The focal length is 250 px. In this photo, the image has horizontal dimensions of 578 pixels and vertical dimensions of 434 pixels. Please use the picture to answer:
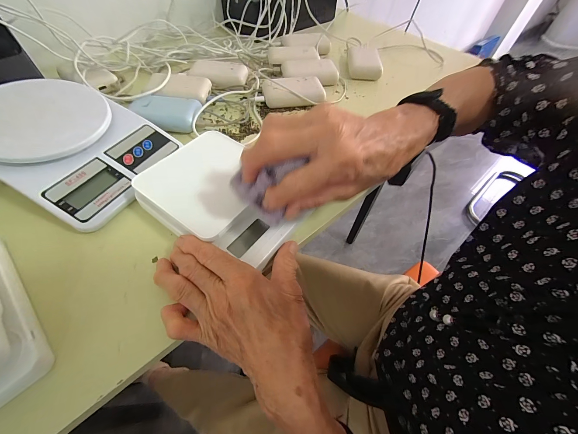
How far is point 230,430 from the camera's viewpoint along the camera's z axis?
452mm

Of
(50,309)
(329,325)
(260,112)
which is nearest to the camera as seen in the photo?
(50,309)

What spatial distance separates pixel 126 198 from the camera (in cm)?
28.3

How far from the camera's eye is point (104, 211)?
0.885ft

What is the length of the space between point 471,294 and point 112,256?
369 mm

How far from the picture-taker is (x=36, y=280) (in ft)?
0.799

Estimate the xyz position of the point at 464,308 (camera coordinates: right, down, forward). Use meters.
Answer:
(0.177, 0.093, 0.249)

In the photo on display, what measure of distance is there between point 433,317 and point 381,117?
0.723ft

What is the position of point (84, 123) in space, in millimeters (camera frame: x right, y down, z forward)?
(-252, -115, 302)

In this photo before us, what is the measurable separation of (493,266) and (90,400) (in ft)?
1.215

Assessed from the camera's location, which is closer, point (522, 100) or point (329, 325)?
point (522, 100)

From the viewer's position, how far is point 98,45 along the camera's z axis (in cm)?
44.7

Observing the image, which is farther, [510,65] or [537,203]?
[510,65]

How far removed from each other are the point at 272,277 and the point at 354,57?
0.500 metres

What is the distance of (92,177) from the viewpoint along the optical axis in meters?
0.281

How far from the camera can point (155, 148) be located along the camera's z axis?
1.050ft

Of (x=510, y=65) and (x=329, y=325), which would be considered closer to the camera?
(x=510, y=65)

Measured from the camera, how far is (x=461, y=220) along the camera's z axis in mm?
1234

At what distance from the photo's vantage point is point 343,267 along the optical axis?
0.544 meters

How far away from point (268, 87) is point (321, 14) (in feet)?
1.342

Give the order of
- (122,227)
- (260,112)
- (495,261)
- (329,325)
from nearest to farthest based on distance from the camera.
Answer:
1. (495,261)
2. (122,227)
3. (260,112)
4. (329,325)

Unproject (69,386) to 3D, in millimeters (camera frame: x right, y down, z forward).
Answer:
(-166, 128, 185)

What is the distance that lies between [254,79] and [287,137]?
1.133 ft
